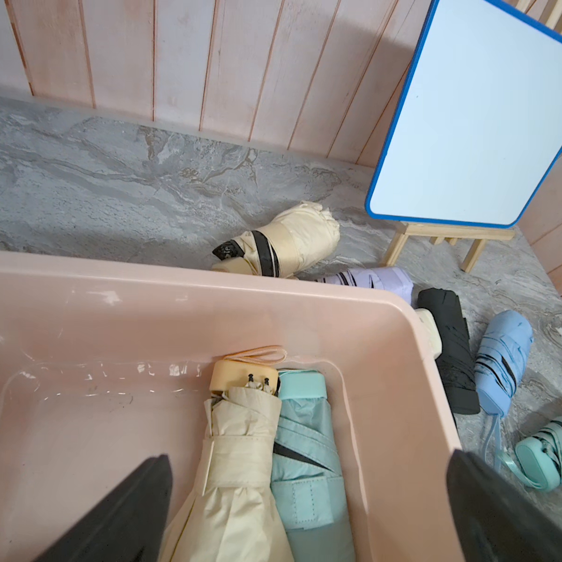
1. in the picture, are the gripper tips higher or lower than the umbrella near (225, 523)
The gripper tips are higher in the picture.
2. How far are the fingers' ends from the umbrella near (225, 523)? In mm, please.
Something like 145 mm.
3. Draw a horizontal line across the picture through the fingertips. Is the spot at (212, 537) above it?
No.
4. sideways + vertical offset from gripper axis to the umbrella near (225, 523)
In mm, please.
Move 53 mm left and 125 mm down.
